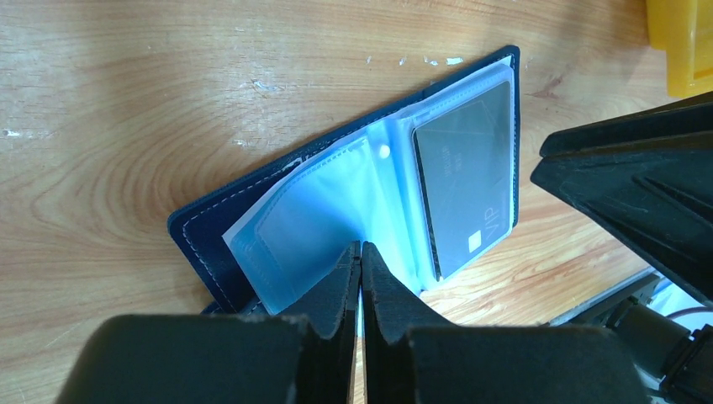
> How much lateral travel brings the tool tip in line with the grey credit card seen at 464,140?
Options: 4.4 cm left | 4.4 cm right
4.4 cm right
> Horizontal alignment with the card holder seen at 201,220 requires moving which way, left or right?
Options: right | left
left
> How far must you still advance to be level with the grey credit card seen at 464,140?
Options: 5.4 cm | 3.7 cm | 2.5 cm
3.7 cm
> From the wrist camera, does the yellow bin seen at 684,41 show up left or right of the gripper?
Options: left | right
right
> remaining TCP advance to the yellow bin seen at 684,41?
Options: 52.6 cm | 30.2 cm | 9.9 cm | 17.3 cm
9.9 cm
